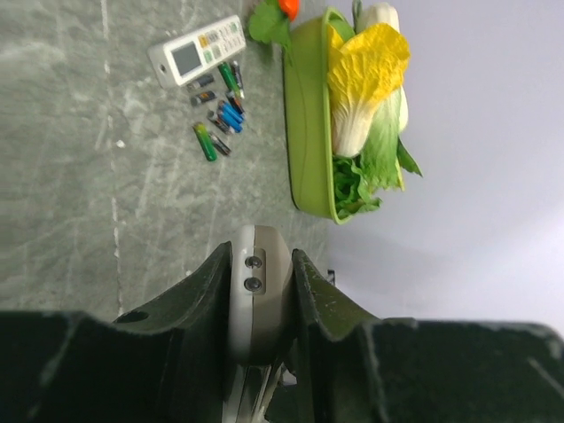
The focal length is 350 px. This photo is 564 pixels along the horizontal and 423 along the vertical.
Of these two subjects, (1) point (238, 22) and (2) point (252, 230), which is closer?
(2) point (252, 230)

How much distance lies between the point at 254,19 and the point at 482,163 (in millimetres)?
551

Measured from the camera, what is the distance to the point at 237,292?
10.4cm

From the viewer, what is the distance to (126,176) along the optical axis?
0.274m

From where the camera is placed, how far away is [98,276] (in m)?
0.251

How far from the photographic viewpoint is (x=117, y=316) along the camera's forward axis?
267 millimetres

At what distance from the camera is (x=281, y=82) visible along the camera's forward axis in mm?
554

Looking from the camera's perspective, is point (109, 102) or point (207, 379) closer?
point (207, 379)

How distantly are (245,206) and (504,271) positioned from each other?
593mm

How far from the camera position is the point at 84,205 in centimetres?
24.0

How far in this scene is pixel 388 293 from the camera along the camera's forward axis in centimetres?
81.8

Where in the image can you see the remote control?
(259,292)

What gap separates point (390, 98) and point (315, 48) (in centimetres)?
15.8

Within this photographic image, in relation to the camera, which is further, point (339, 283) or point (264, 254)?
point (339, 283)

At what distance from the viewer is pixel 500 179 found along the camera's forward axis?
70.7 centimetres

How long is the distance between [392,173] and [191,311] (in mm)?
602

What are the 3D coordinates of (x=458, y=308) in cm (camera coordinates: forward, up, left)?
(76.2, -21.3, -39.1)

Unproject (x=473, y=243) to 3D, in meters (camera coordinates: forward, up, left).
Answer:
(0.738, -0.068, -0.408)
